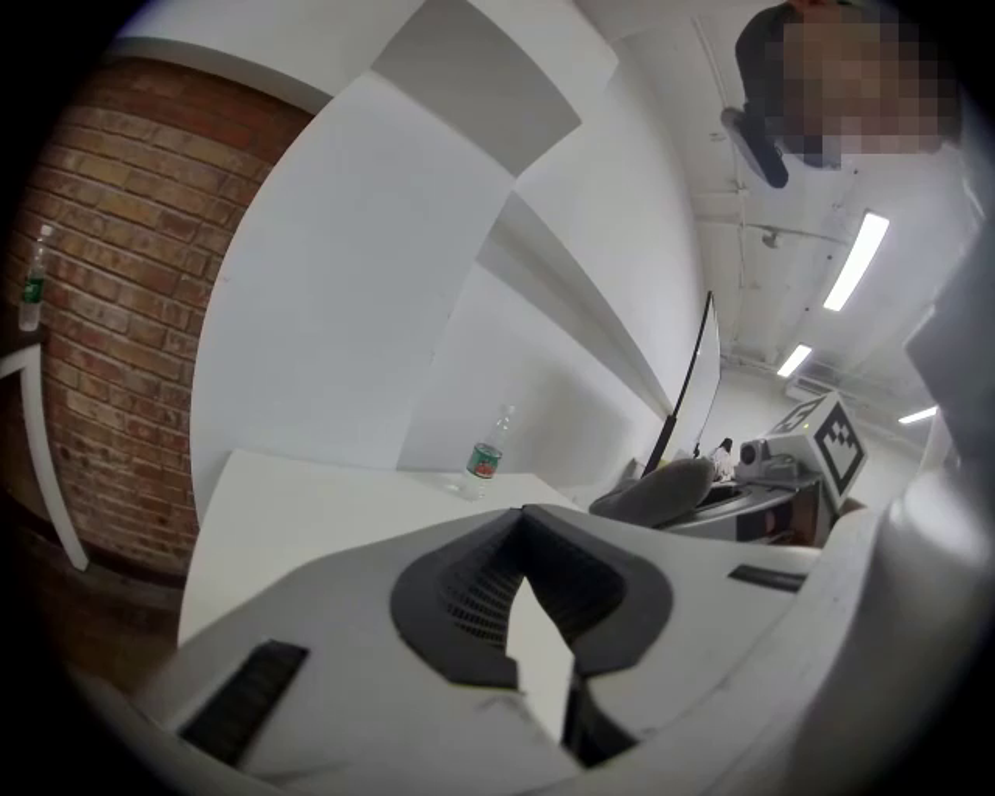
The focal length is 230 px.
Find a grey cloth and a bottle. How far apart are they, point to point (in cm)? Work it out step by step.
Grey cloth: at (669, 493), depth ≈ 11.4 cm
Bottle: at (488, 451), depth ≈ 48.1 cm
Offset in the image plane ≈ 14.6 cm
Depth offset = 48.1 - 11.4 = 36.7 cm
Straight-line distance = √(offset in the image plane² + depth offset²) = √(14.6² + 36.7²) = 39.5 cm
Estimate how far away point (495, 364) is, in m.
0.778
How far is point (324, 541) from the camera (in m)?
0.236
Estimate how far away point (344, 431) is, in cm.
37.7
